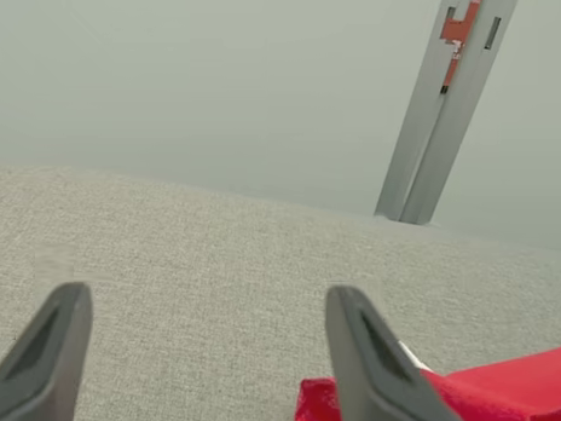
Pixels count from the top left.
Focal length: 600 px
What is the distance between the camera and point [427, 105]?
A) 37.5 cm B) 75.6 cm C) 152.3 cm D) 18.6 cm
B
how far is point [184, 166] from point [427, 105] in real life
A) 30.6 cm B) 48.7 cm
A
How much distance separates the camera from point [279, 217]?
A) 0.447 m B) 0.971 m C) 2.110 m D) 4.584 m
A
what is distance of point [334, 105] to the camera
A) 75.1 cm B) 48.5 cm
A
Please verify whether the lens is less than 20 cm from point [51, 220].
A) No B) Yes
A
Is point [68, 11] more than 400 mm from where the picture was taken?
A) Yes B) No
A
